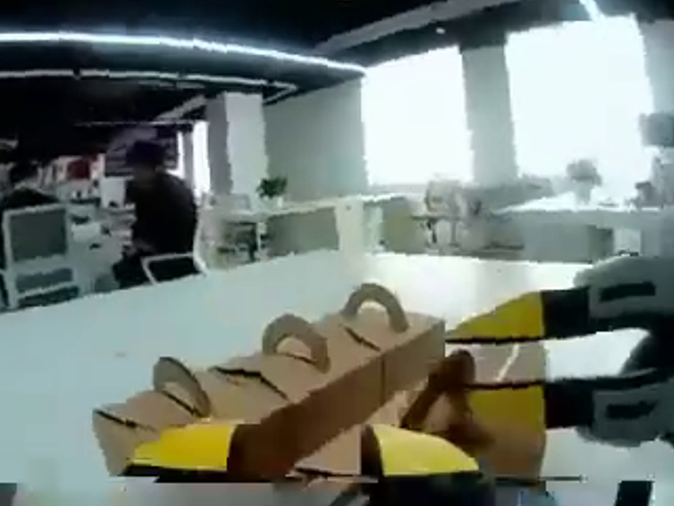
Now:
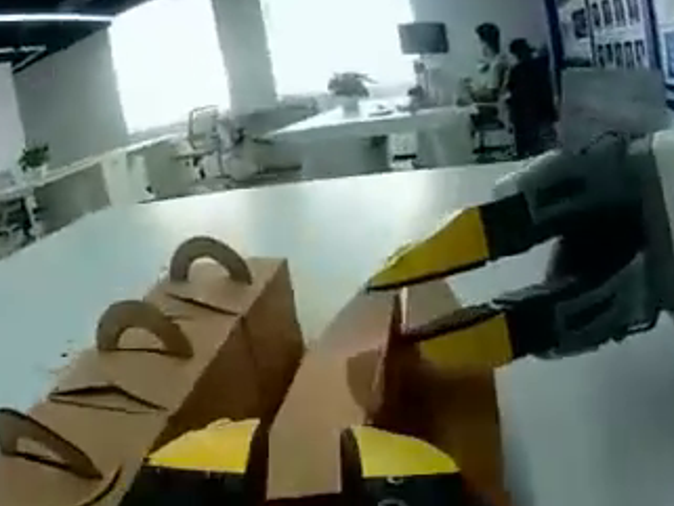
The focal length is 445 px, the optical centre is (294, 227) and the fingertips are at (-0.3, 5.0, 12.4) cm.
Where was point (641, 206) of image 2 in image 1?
out of view
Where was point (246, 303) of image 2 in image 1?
[391, 345]
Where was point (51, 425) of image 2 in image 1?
[199, 385]
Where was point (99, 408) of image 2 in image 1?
[241, 385]
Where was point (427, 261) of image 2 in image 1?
[492, 325]
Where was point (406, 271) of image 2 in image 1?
[471, 331]
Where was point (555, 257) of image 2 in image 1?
[637, 351]
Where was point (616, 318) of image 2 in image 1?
[662, 419]
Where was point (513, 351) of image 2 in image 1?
[547, 420]
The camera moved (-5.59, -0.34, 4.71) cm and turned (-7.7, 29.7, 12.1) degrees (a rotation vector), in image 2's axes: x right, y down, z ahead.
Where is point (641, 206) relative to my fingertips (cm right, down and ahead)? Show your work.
Match in image 1: out of view, so can't triangulate
Estimated depth ≈ 14.9 cm
Right of the camera ≈ 15.0 cm
Down from the camera ≈ -0.9 cm
Offset = (right, down, depth) − fingertips = (15.0, -0.9, 14.9) − (-0.3, 5.0, 12.4) = (15.3, -5.9, 2.5) cm
Between the fingers? no
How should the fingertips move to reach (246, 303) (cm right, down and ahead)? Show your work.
Match in image 1: (391, 345)
Lens distortion: too large to triangulate
Estimated depth ≈ 29.8 cm
Right of the camera = (x − centre x) × depth ÷ focal length = (246 − 294) × 29.8 ÷ 445 = -3.2 cm
Down from the camera = (y − centre y) × depth ÷ focal length = (303 − 227) × 29.8 ÷ 445 = 5.1 cm
Offset = (right, down, depth) − fingertips = (-3.2, 5.1, 29.8) − (-0.3, 5.0, 12.4) = (-2.9, 0.1, 17.4) cm
Between the fingers? no
